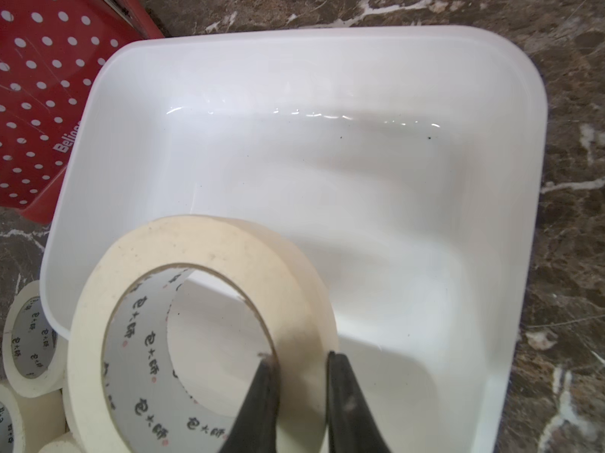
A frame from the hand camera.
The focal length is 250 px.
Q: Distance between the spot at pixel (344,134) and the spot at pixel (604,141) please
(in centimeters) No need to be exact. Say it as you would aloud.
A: Eighteen centimetres
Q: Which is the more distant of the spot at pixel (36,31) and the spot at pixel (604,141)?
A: The spot at pixel (36,31)
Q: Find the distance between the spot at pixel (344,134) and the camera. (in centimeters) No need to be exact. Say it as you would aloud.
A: Twenty-two centimetres
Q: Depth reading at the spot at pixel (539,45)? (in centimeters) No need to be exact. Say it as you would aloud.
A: Nineteen centimetres
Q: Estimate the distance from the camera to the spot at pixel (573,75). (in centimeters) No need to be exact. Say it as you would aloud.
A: Eighteen centimetres
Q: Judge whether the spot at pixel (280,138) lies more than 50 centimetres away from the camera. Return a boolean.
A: False
